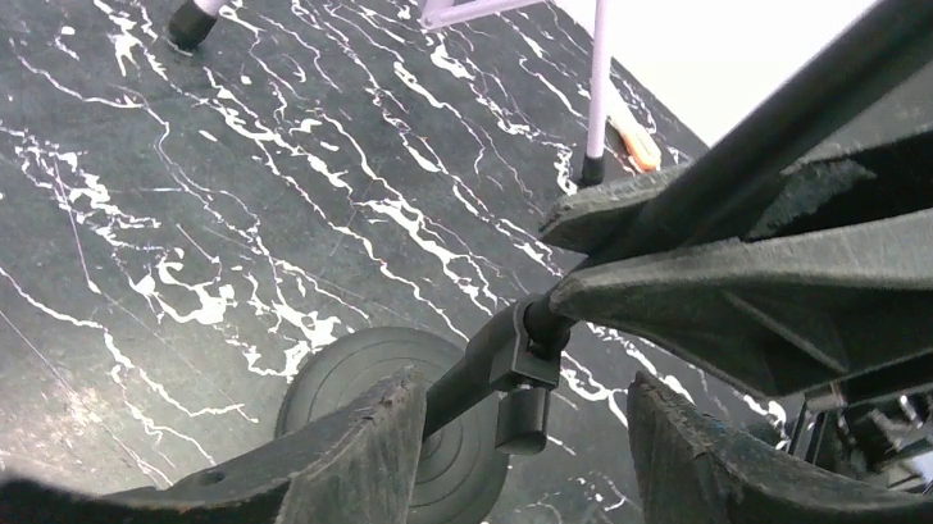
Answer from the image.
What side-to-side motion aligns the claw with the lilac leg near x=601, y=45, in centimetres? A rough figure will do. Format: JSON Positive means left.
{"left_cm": -5}
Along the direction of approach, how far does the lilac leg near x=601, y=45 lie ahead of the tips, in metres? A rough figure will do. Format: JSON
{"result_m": 0.31}
